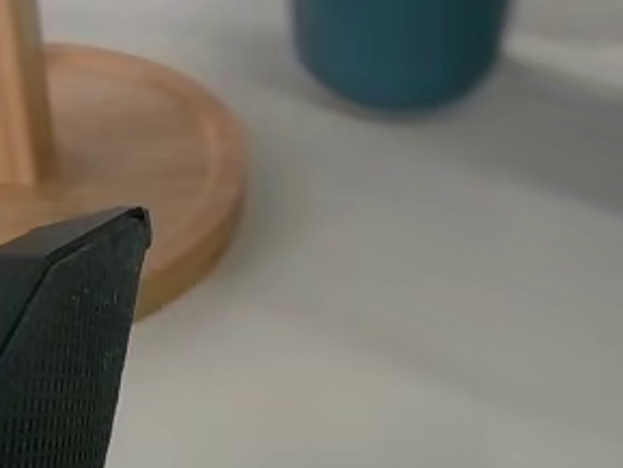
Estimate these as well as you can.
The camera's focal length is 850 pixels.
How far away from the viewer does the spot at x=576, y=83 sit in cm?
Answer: 32.2 cm
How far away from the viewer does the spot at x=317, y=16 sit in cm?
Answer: 27.9 cm
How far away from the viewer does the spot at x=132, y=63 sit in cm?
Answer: 27.9 cm
